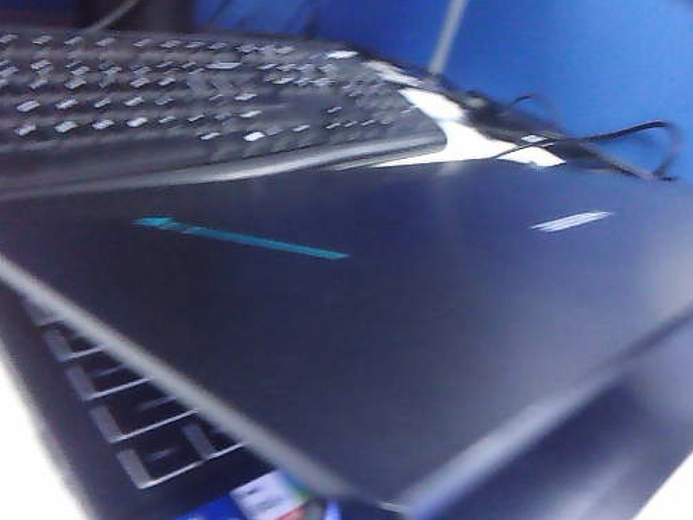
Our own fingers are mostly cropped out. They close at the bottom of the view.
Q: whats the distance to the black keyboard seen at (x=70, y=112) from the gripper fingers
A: 311 millimeters
